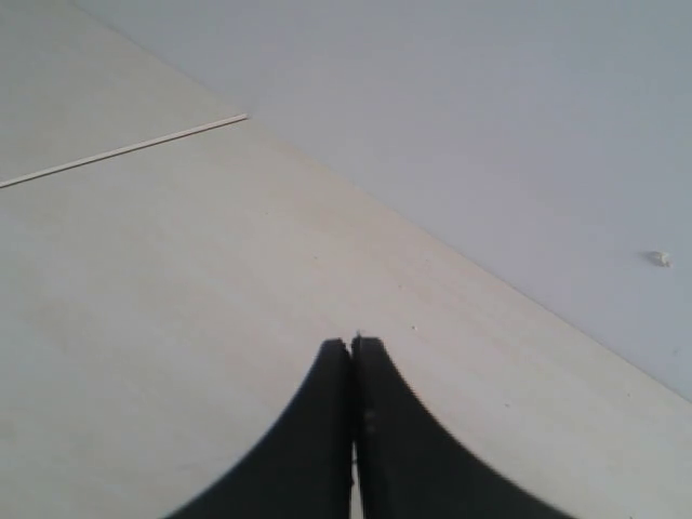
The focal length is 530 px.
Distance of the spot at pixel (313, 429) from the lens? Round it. roughly 8 centimetres
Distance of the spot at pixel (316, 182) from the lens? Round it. roughly 63 centimetres
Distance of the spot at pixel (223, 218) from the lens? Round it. roughly 50 centimetres
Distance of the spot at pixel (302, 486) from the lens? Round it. roughly 7 centimetres
